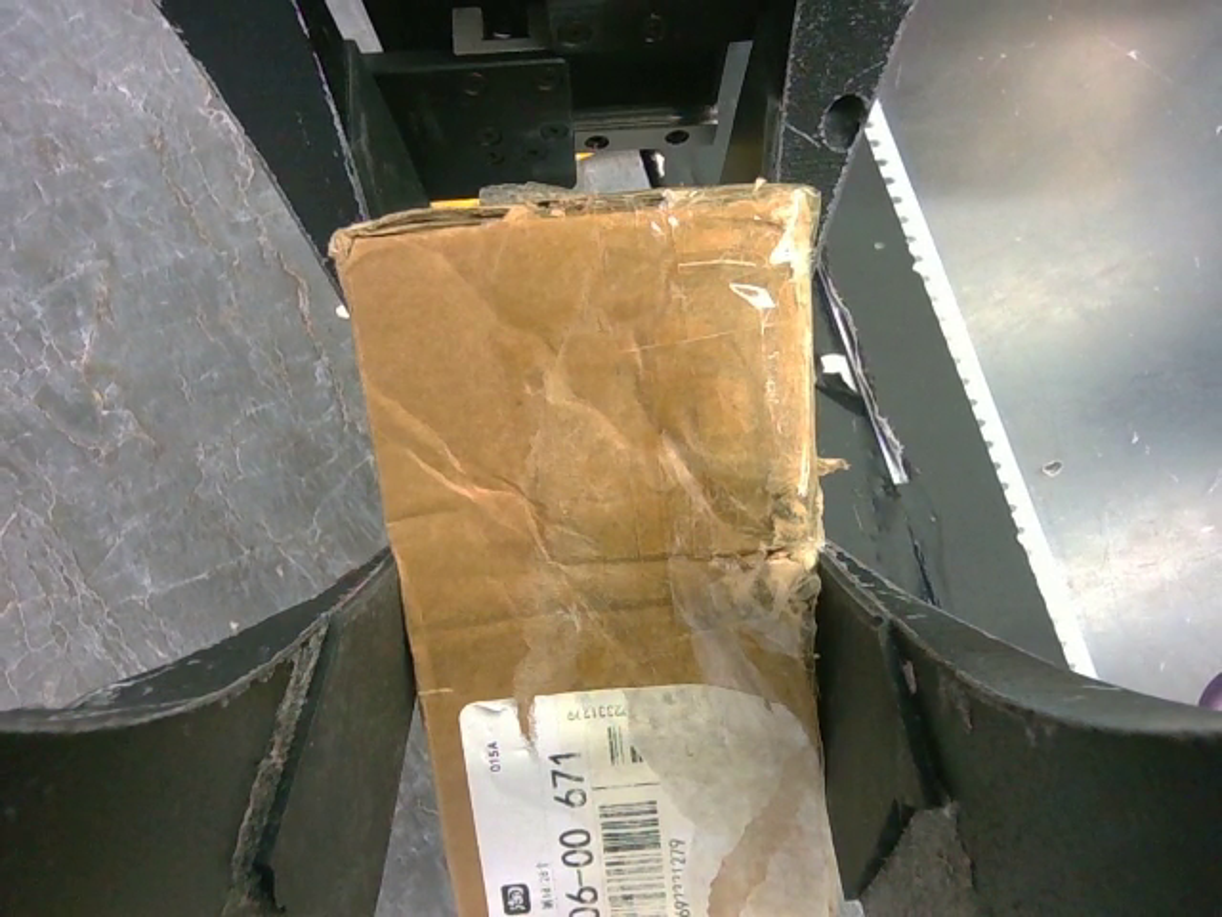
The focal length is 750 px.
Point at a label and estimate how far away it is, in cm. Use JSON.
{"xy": [613, 810], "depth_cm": 13.3}
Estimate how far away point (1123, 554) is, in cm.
35.9
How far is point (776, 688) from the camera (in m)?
0.125
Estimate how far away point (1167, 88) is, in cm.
42.3
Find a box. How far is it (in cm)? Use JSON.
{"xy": [587, 367], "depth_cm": 11.6}
